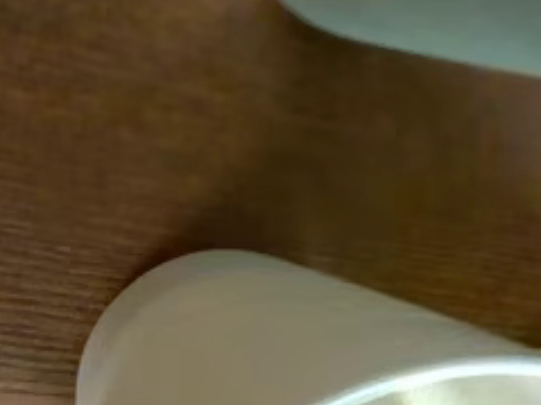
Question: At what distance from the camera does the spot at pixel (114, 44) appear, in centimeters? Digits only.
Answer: 14

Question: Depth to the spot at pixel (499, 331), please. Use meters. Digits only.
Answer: 0.18

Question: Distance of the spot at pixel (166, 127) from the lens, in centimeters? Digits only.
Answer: 15

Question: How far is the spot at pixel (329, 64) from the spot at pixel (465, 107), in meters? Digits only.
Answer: 0.03

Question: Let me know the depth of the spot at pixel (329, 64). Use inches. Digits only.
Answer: 6

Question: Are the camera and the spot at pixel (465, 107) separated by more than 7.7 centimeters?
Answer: Yep.

